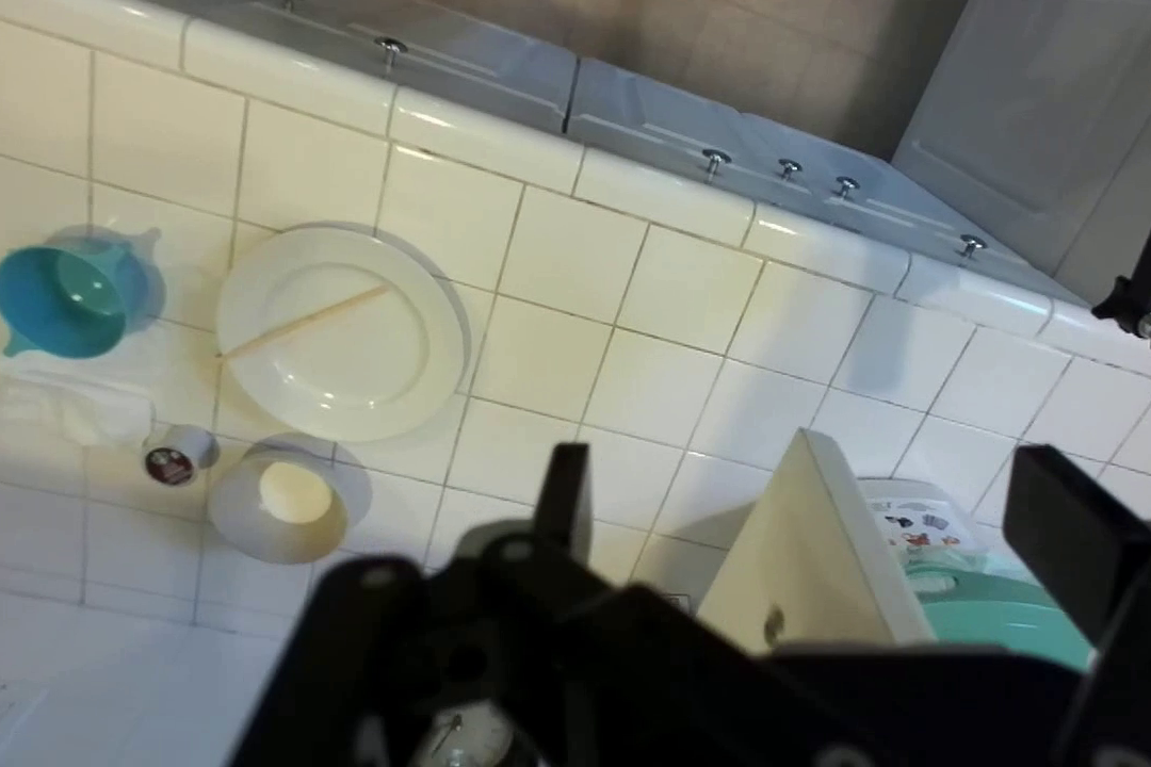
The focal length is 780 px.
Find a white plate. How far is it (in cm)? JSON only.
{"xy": [352, 379], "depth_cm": 72.4}
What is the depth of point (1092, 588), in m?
0.13
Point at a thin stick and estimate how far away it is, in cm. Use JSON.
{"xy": [367, 296], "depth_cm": 68.6}
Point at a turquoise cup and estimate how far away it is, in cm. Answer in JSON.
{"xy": [68, 286], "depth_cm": 66.7}
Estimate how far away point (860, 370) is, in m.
0.77
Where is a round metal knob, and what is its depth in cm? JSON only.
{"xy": [717, 156], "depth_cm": 78.9}
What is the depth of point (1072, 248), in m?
0.94
